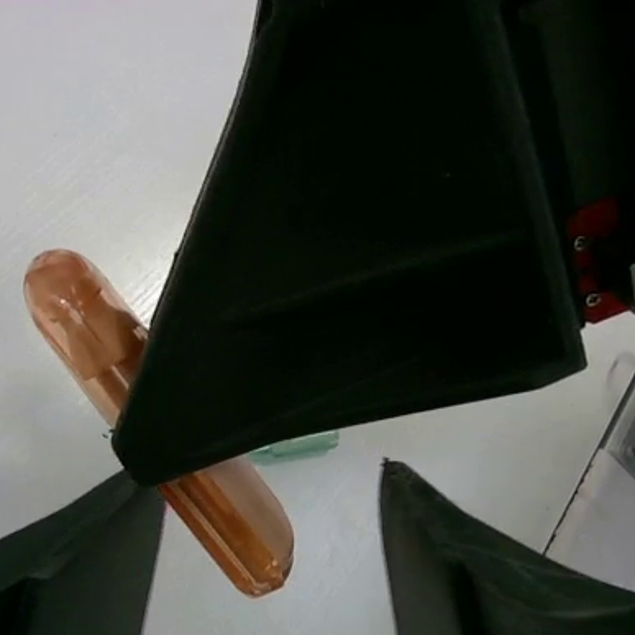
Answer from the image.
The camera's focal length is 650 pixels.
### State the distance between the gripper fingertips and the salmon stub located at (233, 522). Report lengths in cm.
1.8 cm.

